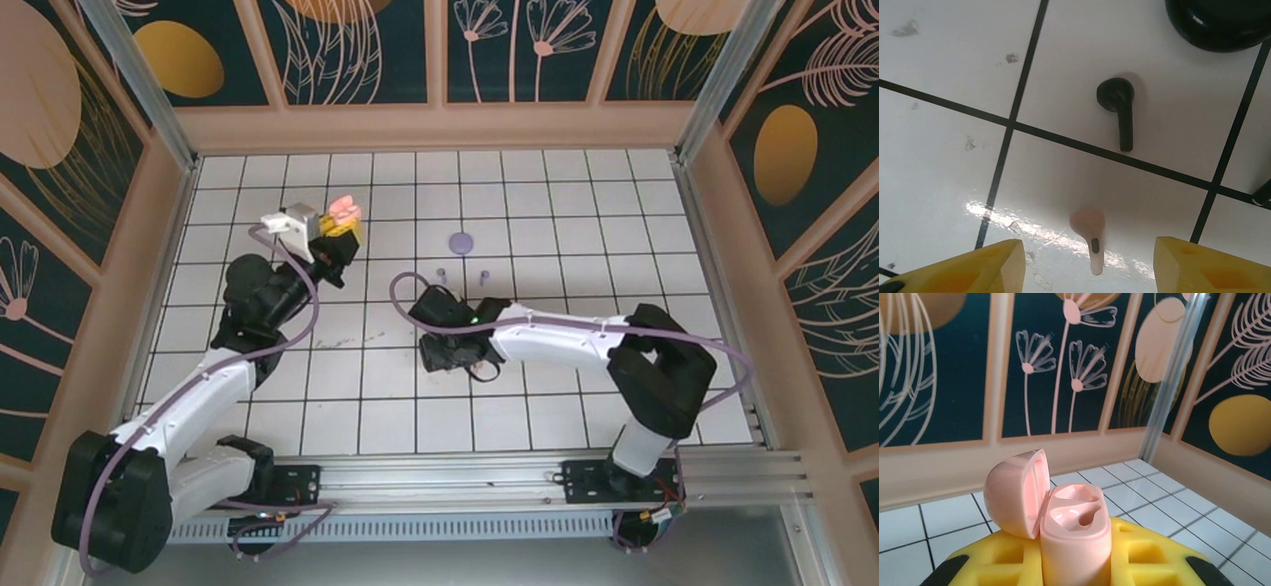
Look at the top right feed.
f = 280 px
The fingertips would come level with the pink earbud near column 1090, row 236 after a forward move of 31 millimetres.
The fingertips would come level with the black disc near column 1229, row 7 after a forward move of 48 millimetres.
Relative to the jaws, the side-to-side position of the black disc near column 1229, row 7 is 53 millimetres to the right.
